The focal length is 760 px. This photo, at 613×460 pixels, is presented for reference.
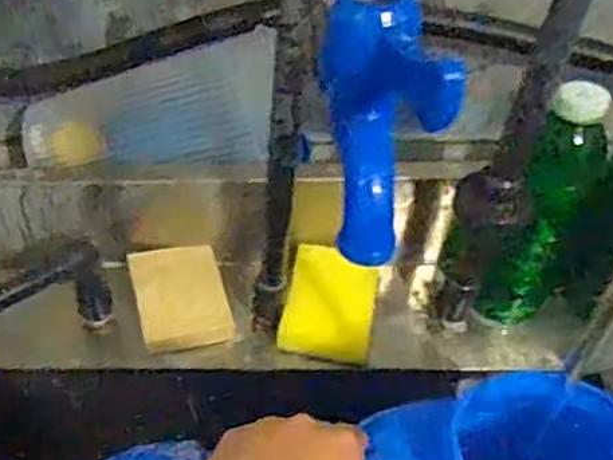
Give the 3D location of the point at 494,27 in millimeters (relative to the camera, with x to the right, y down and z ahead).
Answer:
(141, -157, 653)

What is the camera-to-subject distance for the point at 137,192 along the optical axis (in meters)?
0.646

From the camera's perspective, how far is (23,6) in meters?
0.643

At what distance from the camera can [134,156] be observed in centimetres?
65.0

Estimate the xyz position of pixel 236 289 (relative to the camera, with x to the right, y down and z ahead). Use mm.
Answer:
(-62, 51, 647)

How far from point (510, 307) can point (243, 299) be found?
219 millimetres

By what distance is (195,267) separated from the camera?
64.2 centimetres

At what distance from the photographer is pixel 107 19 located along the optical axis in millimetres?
667

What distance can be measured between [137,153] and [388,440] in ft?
1.129

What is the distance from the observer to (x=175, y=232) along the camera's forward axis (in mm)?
662

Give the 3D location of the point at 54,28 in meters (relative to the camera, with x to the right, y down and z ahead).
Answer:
(-0.223, -0.176, 0.658)

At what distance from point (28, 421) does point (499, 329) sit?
40.3 cm

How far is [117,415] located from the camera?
2.171ft

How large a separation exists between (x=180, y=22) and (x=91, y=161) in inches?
5.78

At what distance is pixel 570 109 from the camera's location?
55.0cm

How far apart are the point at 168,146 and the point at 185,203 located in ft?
0.165

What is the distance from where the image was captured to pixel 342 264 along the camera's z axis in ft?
2.102
